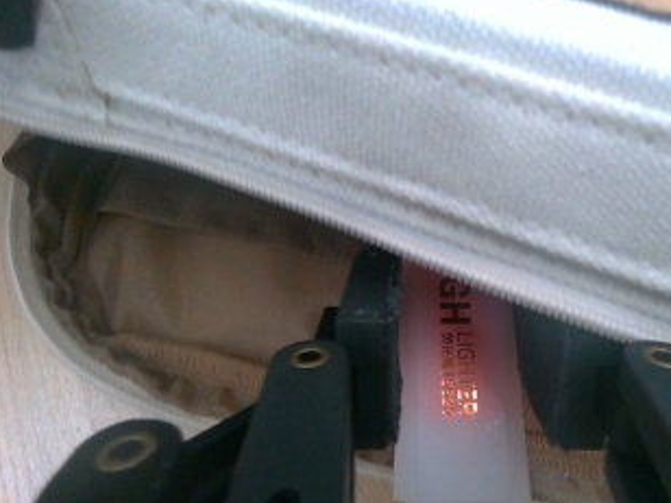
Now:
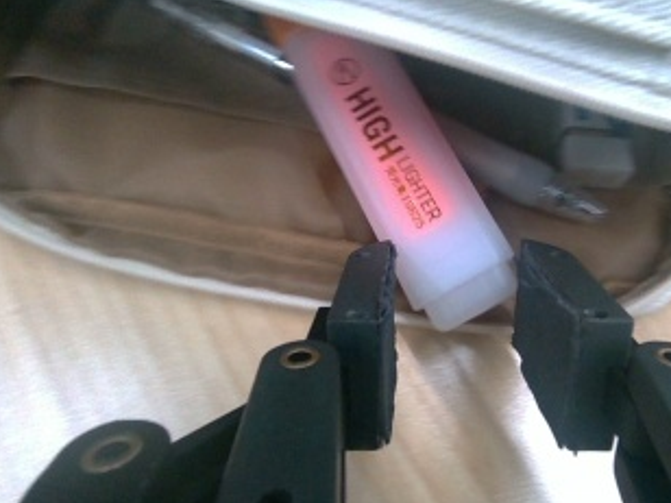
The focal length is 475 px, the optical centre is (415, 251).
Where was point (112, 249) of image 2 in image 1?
[196, 405]
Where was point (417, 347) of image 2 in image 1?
out of view
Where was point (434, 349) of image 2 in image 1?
out of view
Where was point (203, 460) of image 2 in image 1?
on the gripper
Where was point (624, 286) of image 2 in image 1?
out of view
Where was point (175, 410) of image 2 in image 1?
out of view
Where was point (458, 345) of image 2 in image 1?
out of view
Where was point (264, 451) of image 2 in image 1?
on the gripper
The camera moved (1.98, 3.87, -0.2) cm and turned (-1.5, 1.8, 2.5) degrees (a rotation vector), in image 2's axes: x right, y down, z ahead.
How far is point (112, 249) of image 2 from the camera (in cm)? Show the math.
Match in image 1: (196, 405)
Lens distortion: small
Without the rotation = (196, 405) rotated by (1.5, -1.8, -2.5) degrees = (186, 403)
Shift in y = 403 - 249 = 154 px
Pixels from centre = 403 - 251 = 152 px
Depth = (focal length · move down - pixels from centre · move ahead) / shift = (475 · 3.87 - 152 · (-0.2)) / 154 = (1838.25 - (-30.4)) / 154 = 1868.65 / 154 = 12.1 cm
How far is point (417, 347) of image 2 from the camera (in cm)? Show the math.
Match in image 1: out of view, so can't triangulate
Estimated depth ≈ 12.3 cm
